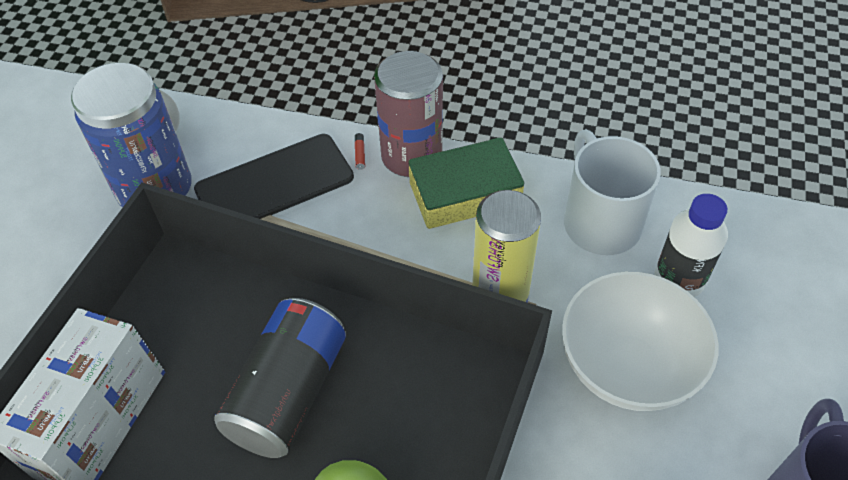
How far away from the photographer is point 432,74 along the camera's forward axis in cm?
79.6

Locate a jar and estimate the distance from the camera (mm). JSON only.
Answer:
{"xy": [129, 130], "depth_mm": 758}

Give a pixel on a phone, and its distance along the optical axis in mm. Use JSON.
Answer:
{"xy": [279, 178], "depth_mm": 872}

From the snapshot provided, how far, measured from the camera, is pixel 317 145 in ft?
2.948

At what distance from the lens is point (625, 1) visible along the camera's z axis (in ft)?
6.675

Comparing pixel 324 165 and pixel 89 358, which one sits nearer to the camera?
pixel 89 358

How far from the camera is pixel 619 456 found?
69.8cm

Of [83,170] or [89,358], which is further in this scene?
[83,170]

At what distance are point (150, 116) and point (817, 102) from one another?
1.545 meters

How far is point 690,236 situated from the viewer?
2.376 ft

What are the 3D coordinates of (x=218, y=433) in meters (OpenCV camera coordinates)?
(-0.176, 0.165, 0.713)

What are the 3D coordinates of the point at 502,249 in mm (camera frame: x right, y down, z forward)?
(64, 8, 677)

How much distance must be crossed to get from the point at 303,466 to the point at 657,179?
0.403 m

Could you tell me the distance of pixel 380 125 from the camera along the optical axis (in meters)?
0.839

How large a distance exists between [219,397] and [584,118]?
1.263 m

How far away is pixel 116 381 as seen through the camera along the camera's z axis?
0.679 metres

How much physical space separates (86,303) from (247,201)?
189mm

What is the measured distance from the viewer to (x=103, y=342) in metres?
0.673

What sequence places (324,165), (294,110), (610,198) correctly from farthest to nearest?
(294,110)
(324,165)
(610,198)
